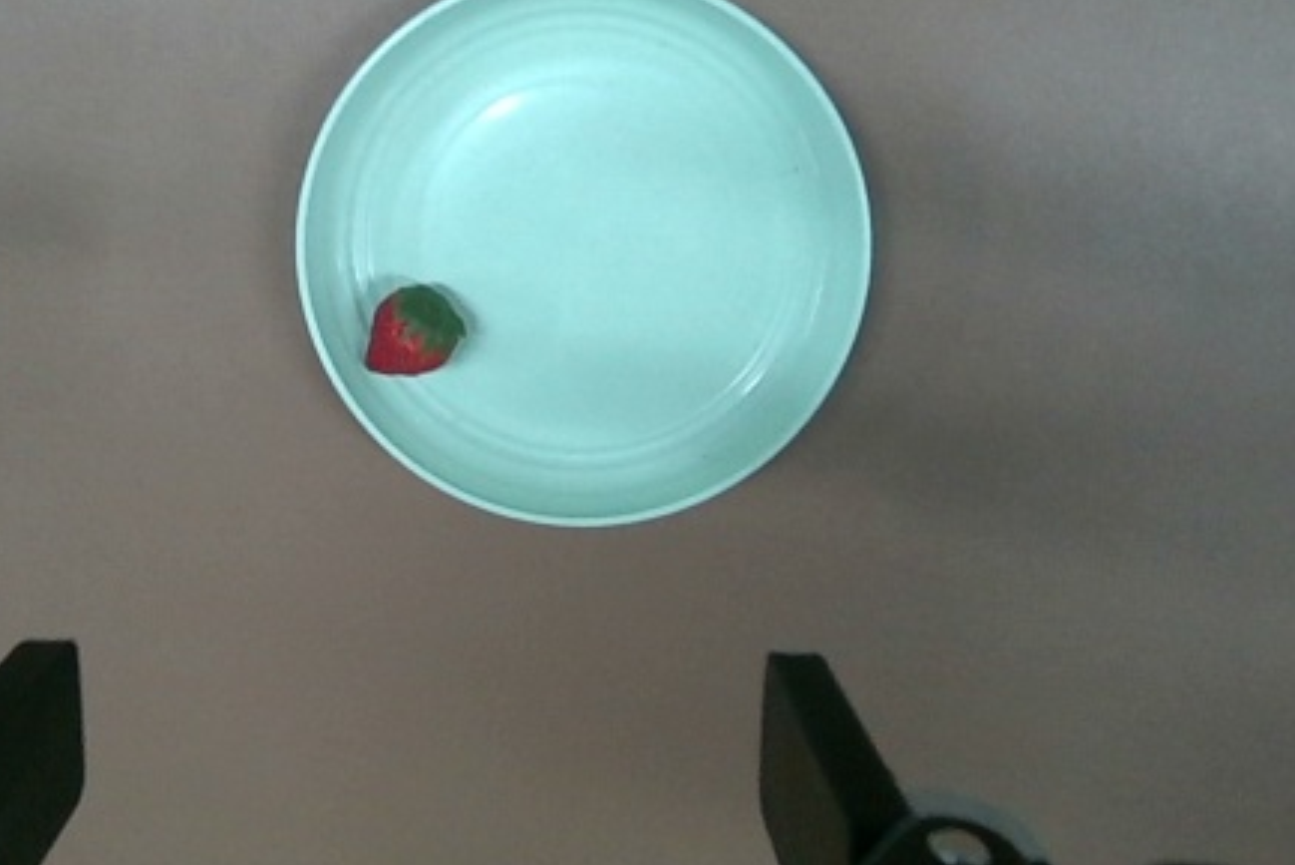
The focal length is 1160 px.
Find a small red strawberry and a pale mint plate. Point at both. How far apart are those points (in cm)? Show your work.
Small red strawberry: pixel (417, 333), depth: about 40.8 cm
Pale mint plate: pixel (584, 148), depth: about 41.2 cm
Gap across the image: about 8.8 cm
Depth gap = 41.2 - 40.8 = 0.4 cm
Distance = sqrt(gap across the image^2 + depth gap^2) = sqrt(8.8^2 + 0.4^2) = 8.8 cm
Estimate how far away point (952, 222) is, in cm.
41.3
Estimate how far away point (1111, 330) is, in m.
0.42
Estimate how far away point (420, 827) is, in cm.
48.6
